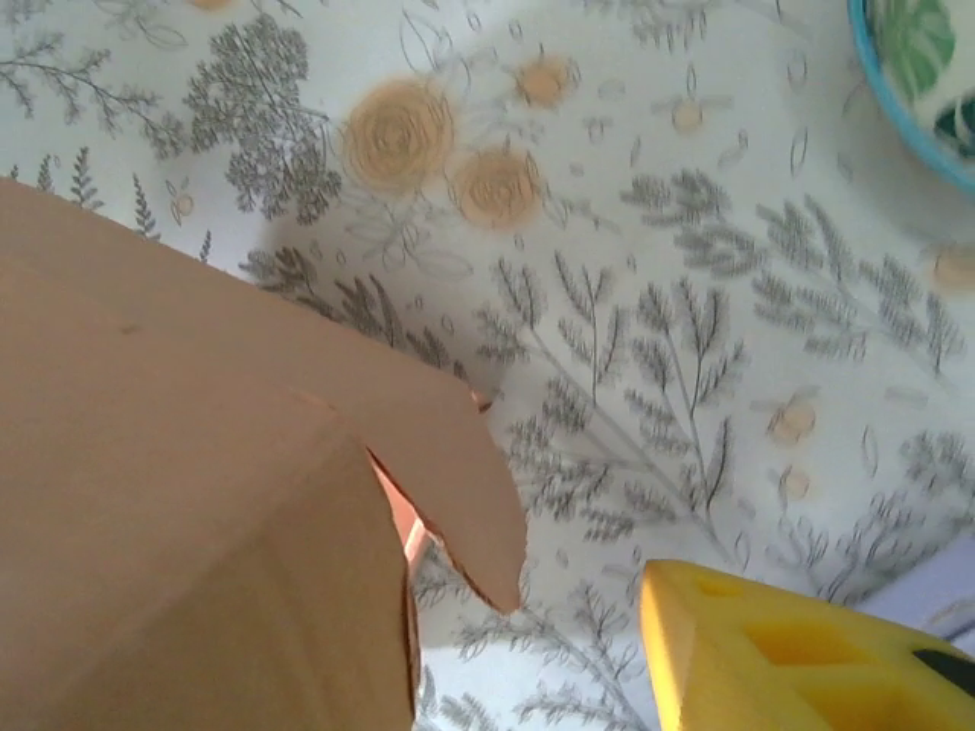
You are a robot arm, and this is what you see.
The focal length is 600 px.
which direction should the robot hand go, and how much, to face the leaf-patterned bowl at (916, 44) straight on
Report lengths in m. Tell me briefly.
Correction is 0.11 m right and 0.08 m up.
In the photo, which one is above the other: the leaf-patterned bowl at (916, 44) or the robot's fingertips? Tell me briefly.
The leaf-patterned bowl at (916, 44) appears above the robot's fingertips in the photo.
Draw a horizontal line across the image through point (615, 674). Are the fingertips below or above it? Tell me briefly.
In the image, the fingertips are above point (615, 674).
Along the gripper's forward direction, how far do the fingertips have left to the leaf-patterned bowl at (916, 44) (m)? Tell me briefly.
0.11 m from the fingertips.
